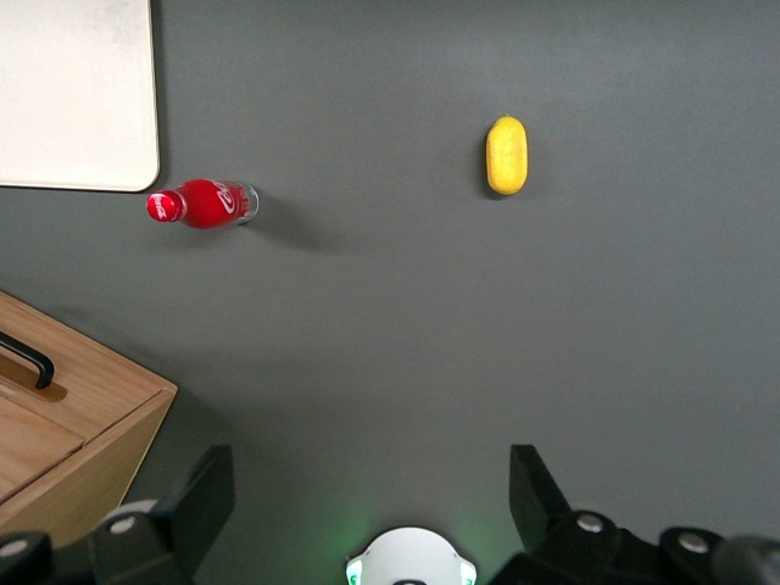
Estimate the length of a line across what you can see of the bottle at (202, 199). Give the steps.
Real size ≈ 5.1 cm
Endpoints: (202, 179), (202, 229)
Apparent size = 229 − 179 = 50 px
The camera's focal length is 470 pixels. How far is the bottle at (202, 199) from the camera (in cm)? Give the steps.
Depth = focal length × real size ÷ apparent size = 470 × 5.1 ÷ 50 = 47.9 cm
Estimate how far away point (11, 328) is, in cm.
56.0
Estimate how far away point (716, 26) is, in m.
0.524
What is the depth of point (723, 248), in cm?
57.9
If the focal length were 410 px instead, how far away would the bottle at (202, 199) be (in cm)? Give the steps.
Depth = focal length × real size ÷ apparent size = 410 × 5.1 ÷ 50 = 41.8 cm
